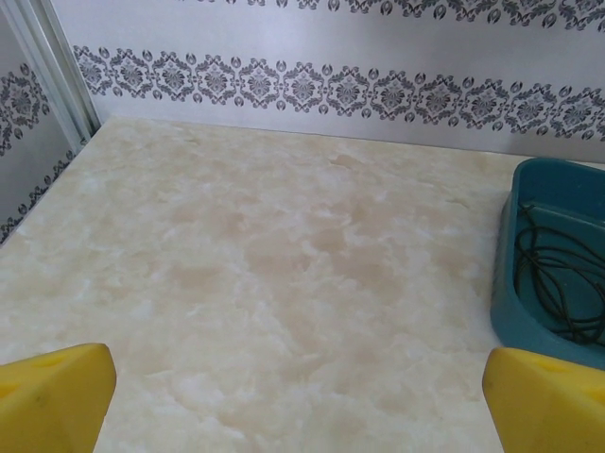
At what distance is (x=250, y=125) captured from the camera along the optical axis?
1.803 feet

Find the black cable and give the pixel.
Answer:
(558, 274)

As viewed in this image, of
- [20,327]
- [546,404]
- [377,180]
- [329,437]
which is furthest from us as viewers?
[377,180]

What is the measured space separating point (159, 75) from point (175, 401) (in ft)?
1.38

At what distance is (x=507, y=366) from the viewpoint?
0.09 meters

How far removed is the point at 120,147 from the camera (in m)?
0.52

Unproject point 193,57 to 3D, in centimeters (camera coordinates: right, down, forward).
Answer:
(-13.5, -22.6, 48.4)

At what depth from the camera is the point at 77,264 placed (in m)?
0.39

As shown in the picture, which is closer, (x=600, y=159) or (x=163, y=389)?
(x=163, y=389)

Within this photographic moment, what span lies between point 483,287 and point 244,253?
251 millimetres

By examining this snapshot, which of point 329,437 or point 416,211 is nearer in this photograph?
point 329,437

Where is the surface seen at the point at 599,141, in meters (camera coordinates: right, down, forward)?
(0.414, -0.121, 0.502)

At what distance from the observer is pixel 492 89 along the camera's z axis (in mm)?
469

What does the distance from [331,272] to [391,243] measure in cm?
8.2

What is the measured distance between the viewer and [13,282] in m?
0.37

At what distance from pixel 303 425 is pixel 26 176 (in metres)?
0.47

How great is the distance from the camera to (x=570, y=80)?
450mm

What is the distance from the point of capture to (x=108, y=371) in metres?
0.09
